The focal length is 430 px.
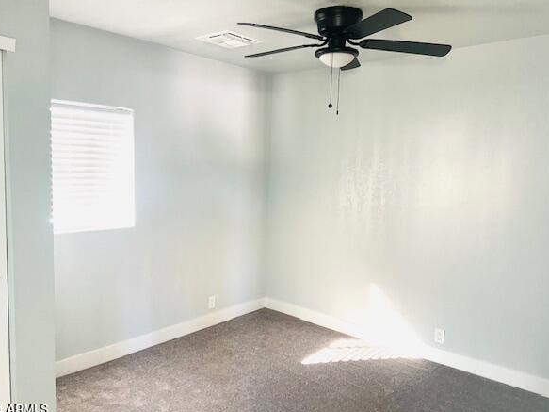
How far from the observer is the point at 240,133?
14.5ft

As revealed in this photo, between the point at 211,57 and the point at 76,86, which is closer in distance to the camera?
the point at 76,86

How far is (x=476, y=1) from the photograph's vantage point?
245 centimetres

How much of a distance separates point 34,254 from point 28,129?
25.8 inches

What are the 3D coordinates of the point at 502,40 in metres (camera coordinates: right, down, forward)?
(1.67, -1.21, 3.17)

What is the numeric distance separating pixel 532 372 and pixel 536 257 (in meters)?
0.85

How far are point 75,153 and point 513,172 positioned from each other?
10.6 ft

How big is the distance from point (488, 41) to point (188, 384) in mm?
3350

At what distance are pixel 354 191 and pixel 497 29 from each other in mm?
1757

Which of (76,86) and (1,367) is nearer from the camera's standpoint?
(1,367)

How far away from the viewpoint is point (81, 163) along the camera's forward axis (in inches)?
127

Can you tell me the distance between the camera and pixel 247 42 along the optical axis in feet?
11.1

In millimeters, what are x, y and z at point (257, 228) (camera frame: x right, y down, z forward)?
(-185, 247, 4731)

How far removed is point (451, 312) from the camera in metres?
3.57

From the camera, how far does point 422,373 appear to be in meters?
3.44

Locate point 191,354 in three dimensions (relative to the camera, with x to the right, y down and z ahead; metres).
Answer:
(-0.69, 1.25, 3.63)

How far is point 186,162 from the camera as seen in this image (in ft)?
12.9

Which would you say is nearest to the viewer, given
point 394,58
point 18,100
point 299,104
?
point 18,100

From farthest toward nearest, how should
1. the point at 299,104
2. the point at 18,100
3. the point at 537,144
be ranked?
the point at 299,104
the point at 537,144
the point at 18,100

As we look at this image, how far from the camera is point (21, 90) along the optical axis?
7.21 feet

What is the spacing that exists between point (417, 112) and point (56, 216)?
9.74 feet

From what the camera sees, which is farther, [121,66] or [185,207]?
[185,207]

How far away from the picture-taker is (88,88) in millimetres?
3183
